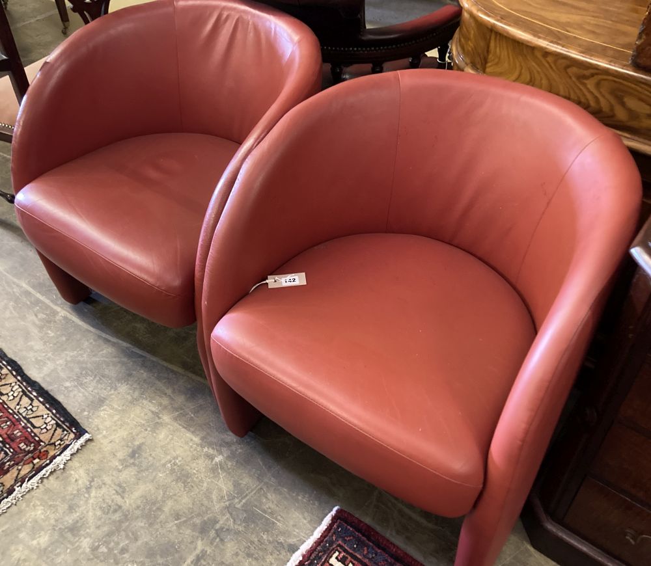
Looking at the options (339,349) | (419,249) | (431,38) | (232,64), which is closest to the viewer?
(339,349)

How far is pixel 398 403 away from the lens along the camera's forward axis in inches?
38.6

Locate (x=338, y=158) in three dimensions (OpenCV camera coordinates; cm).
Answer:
(3, -26, 119)

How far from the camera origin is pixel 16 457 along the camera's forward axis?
4.63 feet

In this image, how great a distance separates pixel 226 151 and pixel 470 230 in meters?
0.74

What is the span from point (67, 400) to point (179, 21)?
3.48ft

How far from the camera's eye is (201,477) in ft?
4.47

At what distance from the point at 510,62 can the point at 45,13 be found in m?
3.48

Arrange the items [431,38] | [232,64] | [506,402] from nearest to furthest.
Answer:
[506,402] → [232,64] → [431,38]

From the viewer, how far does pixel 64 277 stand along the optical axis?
5.57 feet

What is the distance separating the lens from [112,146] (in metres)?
1.63

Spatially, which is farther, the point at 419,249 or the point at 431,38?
the point at 431,38

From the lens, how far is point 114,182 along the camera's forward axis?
1.48 metres

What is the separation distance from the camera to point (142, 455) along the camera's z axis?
4.61ft

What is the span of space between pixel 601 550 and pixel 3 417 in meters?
1.44

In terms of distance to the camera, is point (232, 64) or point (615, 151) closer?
point (615, 151)

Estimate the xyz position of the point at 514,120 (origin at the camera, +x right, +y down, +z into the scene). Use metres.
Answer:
(0.37, -0.31, 1.11)

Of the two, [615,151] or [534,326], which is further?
[534,326]

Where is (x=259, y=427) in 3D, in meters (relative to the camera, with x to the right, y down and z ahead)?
(-0.17, 0.37, 1.46)

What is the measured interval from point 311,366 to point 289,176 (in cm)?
38

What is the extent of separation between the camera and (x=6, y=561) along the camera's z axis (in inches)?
48.5

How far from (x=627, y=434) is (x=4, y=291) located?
177 cm

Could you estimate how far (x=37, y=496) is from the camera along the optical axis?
134 centimetres
